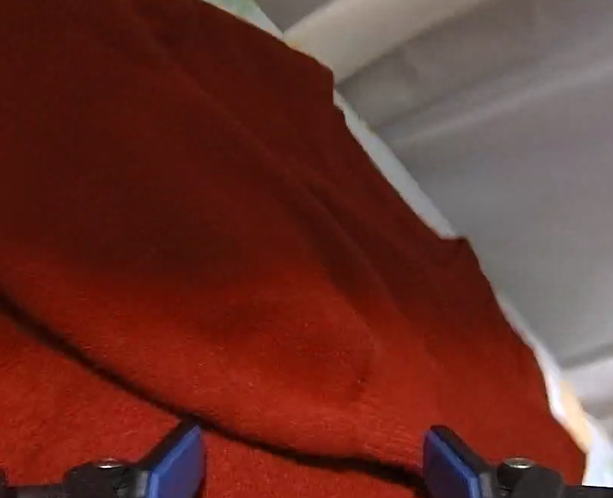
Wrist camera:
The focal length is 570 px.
Of the point at <586, 107> and the point at <199, 7>, the one in front from the camera's view is the point at <199, 7>.
Seen from the camera, the point at <410, 252> lies at a depth of 31.0 cm.
The point at <253, 153> sits 20.7 cm from the camera.
From where the picture was taken, the point at <453, 463> is about 11.0 cm away.
Going straight from the point at <206, 127> to the point at <199, 7> covers 9.6 cm.
The depth at the point at <543, 39> is 36.6 cm.
